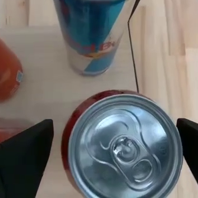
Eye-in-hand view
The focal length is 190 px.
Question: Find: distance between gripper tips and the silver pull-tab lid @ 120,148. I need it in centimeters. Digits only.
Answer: 2.0

